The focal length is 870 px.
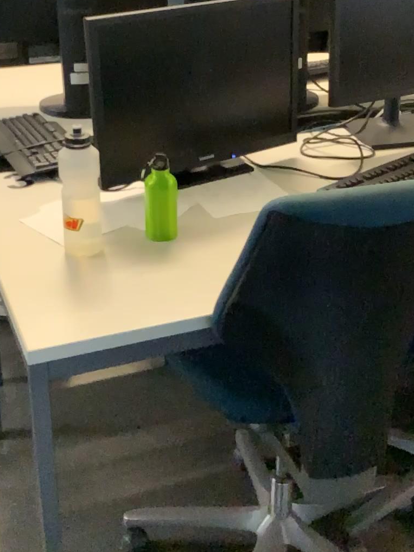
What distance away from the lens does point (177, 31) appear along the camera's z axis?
187cm

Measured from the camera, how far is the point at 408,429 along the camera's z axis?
2321 mm

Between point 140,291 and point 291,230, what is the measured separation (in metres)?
0.37

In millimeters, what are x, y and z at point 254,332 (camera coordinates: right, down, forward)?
(78, 91, 1442)

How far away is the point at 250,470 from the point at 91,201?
72 centimetres

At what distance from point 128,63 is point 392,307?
81 cm

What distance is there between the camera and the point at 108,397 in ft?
8.11

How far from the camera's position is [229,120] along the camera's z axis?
2.04 metres

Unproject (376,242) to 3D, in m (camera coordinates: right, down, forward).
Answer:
(0.25, -0.05, 1.30)

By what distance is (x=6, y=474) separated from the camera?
7.24 ft

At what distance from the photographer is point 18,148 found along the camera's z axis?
7.02 ft

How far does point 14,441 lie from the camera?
7.62ft

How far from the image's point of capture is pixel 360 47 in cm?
214

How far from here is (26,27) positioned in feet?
7.91

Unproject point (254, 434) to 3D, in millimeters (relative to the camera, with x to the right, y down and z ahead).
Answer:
(112, 371, 2099)

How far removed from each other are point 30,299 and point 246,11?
887 millimetres
